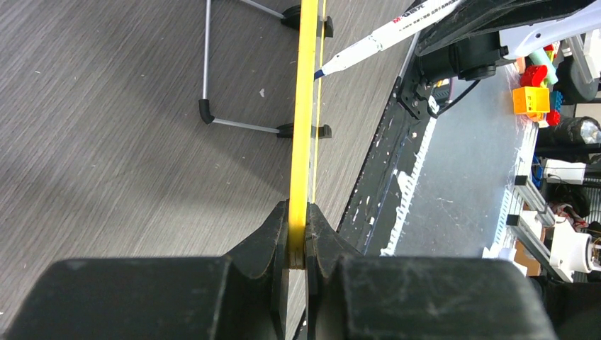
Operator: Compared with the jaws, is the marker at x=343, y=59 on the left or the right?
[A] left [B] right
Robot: [B] right
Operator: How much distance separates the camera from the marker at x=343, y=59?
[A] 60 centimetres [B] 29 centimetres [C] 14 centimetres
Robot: [C] 14 centimetres
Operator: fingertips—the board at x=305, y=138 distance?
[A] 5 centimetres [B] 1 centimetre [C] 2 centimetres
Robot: [A] 5 centimetres
